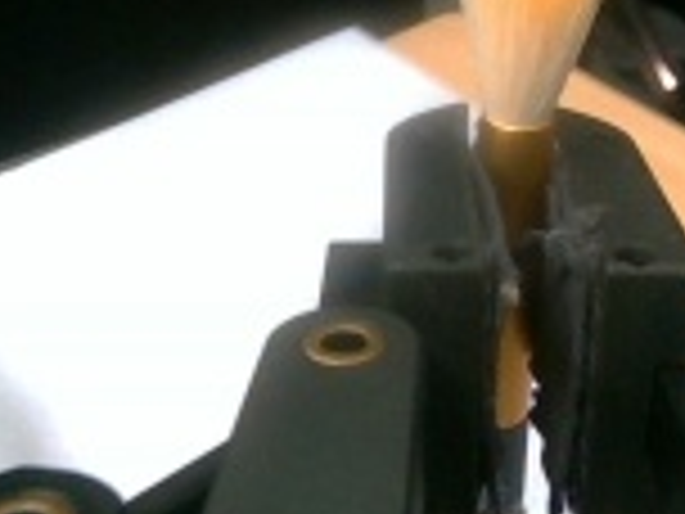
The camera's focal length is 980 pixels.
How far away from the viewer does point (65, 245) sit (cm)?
The depth is 54.3 cm.
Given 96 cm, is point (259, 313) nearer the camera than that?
Yes.
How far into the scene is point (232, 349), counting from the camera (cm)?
Close to 47.3 cm.
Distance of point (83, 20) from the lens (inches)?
51.1 in from the camera.
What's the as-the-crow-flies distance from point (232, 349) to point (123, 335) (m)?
Around 0.056 m, point to point.
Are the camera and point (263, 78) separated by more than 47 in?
No.
